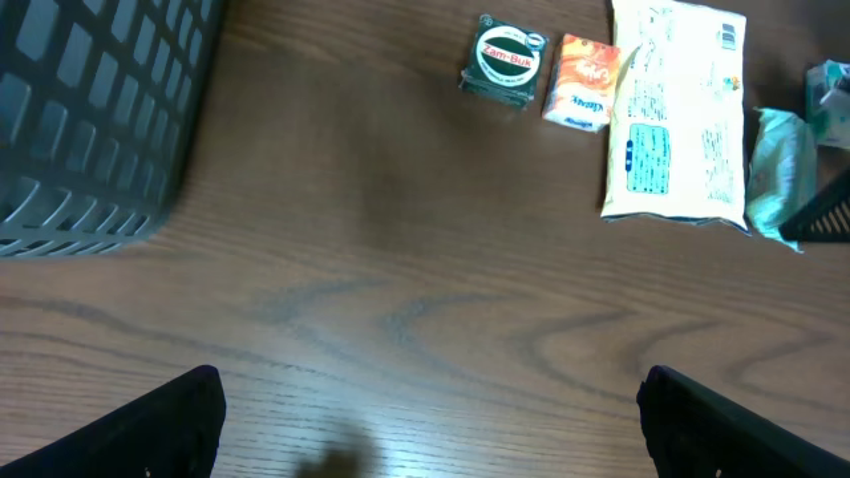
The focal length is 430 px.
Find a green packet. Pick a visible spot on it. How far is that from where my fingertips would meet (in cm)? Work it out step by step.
Where the fingertips would meet: at (424, 392), depth ≈ 9.5 cm
Green packet: at (500, 75), depth ≈ 36.0 cm
Ahead = object depth − fingertip depth = 36.0 − 9.5 = 26.5 cm
Right of the fingertips ≈ 6.1 cm
Down from the fingertips ≈ -17.2 cm
Straight-line distance = √(ahead² + right² + down²) = √(26.5² + 6.1² + (-17.2)²) = 32.2 cm
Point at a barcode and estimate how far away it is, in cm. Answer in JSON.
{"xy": [727, 33], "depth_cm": 37.7}
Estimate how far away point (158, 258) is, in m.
0.333
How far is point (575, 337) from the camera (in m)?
0.363
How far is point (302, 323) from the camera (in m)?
0.339
